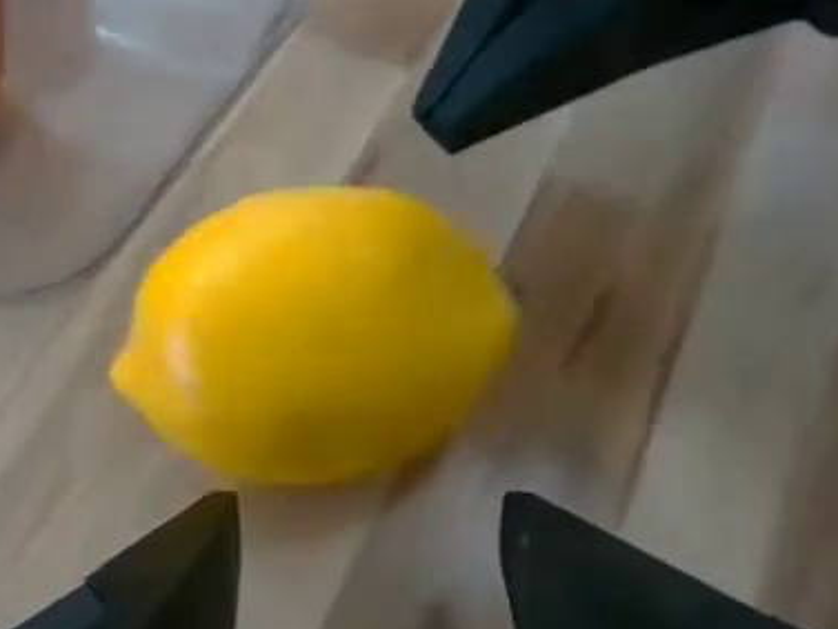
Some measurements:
> Determine how far the end effector tips are from the lemon at <316, 345>. Report lengths in centimeters. Round it. Leave out the unit.
3
